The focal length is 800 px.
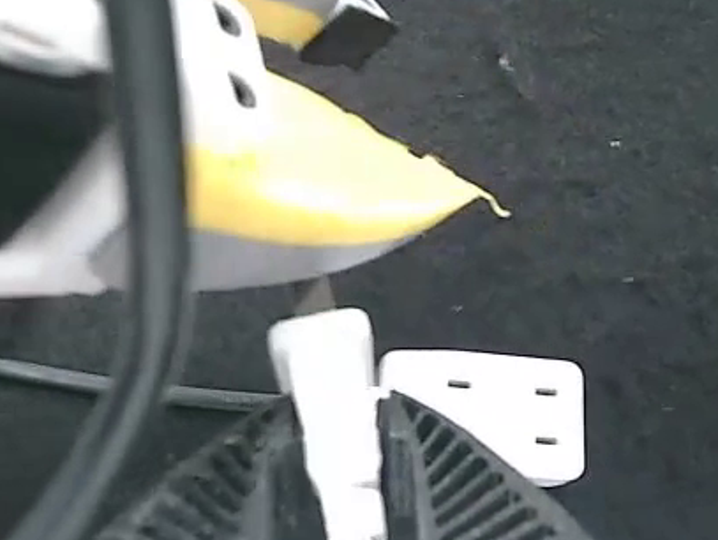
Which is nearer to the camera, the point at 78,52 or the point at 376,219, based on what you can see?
the point at 78,52

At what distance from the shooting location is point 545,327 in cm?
22.0

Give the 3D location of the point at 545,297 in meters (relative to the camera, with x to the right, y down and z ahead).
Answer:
(0.053, 0.008, 0.223)

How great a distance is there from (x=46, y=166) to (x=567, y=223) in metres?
0.18

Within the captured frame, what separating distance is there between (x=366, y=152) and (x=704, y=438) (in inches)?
6.05

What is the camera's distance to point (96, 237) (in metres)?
0.08

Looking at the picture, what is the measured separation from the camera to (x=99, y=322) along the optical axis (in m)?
0.21

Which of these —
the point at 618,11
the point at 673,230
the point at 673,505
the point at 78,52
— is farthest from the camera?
the point at 618,11

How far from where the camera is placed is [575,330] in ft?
0.72

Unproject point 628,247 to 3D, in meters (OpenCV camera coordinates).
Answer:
(0.079, -0.006, 0.230)

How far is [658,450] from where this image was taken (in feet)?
0.69

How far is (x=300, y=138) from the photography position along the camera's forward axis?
0.311ft

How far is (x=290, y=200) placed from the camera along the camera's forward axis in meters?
0.09

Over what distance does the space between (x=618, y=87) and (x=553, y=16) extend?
3.1cm

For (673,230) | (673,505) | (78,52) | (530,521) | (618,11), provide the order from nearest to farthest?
(78,52), (530,521), (673,505), (673,230), (618,11)

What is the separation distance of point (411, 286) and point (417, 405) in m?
0.10

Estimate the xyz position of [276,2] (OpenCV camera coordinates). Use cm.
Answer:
(-1.2, -3.9, 12.1)

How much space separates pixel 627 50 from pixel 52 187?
0.722 ft

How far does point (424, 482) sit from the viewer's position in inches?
4.12

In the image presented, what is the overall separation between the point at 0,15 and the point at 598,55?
221 millimetres

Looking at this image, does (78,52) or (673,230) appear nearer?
(78,52)

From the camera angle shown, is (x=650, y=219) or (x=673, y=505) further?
(x=650, y=219)

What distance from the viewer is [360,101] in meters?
0.24
